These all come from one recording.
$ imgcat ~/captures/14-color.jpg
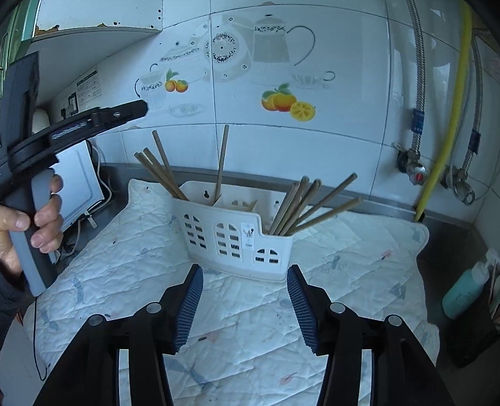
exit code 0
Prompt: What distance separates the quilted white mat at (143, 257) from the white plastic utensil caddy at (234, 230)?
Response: 0.229 m

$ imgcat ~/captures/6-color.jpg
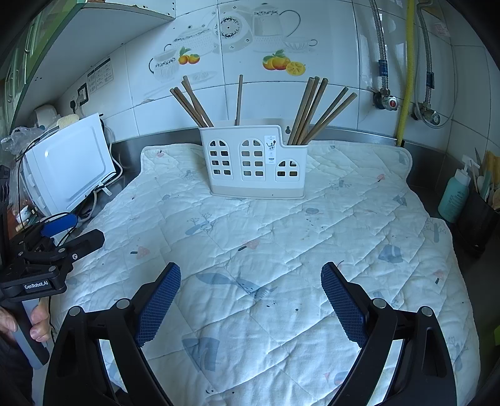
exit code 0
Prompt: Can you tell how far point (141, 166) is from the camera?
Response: 0.590 m

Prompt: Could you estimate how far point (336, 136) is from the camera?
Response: 0.400 m

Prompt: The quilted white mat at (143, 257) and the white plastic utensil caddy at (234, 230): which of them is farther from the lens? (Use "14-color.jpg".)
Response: The quilted white mat

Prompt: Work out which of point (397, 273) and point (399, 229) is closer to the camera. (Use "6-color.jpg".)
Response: Point (397, 273)

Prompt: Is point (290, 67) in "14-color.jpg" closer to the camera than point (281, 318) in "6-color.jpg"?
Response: No

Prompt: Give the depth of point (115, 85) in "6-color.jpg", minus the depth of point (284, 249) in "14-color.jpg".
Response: 0.134 m

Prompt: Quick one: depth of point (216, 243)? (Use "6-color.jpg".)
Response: 0.283 m

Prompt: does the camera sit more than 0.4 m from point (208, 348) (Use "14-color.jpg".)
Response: No

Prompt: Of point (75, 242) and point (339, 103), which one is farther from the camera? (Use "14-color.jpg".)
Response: Point (75, 242)

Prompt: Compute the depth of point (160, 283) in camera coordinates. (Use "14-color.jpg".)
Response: 0.326 m

